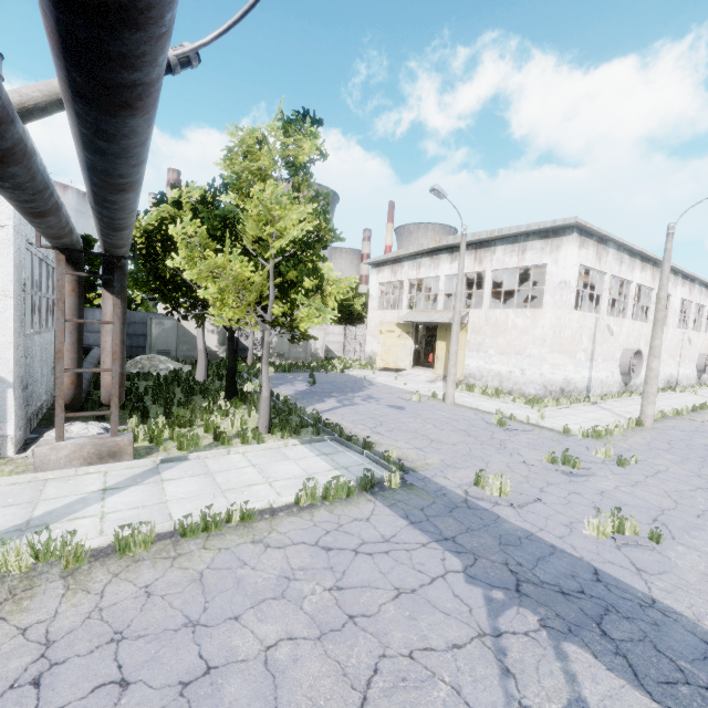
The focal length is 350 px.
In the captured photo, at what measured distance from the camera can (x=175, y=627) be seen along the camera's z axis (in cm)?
403

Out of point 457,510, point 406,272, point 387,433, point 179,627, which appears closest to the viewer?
point 179,627

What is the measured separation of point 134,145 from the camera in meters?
2.82

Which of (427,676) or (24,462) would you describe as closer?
(427,676)

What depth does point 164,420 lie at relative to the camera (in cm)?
1113

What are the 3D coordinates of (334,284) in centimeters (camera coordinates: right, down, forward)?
(-58, -208, 1067)

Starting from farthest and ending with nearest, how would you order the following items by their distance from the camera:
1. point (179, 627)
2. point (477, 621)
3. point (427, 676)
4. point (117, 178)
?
1. point (477, 621)
2. point (179, 627)
3. point (427, 676)
4. point (117, 178)

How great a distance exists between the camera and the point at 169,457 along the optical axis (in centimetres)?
854

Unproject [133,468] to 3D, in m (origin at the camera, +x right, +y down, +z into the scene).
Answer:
(-5.05, 2.62, 8.10)

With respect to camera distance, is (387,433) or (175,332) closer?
(387,433)

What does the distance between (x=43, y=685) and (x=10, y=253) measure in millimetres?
8587

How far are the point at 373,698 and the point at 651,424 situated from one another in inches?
708

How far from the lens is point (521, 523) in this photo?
22.4 feet

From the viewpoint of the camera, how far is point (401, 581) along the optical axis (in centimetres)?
503

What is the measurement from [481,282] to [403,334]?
17.8m

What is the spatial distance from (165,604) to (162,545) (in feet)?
4.20

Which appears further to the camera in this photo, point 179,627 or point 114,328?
point 114,328

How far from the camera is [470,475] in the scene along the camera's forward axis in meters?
8.95

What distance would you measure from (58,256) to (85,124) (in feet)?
21.7

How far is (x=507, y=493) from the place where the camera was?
792 centimetres

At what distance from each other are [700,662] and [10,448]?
42.0 feet

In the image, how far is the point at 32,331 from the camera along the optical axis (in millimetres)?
10195

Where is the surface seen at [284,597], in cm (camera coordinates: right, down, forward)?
(-89, 316, 458)
